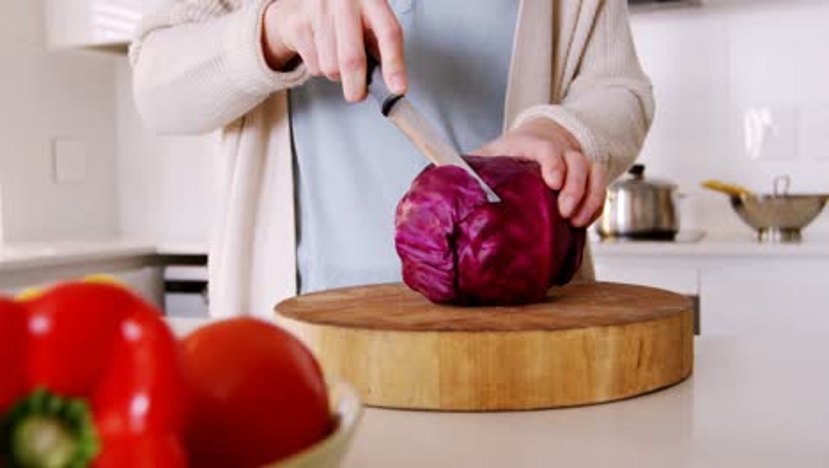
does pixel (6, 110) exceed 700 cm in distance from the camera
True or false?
false

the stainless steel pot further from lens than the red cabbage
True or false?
true

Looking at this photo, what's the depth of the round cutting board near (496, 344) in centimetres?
117 cm

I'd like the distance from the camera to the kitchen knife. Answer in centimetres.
136 cm

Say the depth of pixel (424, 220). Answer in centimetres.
137 cm

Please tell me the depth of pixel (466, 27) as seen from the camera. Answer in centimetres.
170 cm

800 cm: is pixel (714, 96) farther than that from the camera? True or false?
false

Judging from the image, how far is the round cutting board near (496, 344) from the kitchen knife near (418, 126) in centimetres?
28 cm

